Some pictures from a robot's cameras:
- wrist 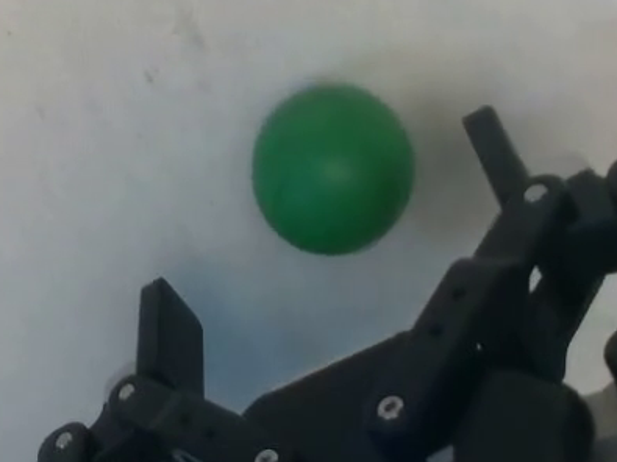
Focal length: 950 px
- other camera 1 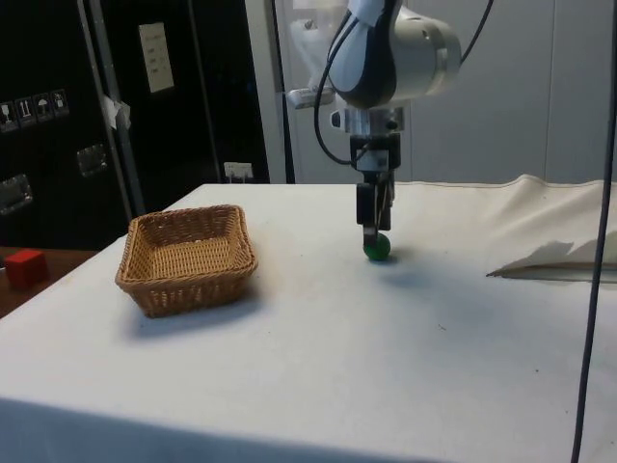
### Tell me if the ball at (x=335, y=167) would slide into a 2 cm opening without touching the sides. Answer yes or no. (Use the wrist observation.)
No

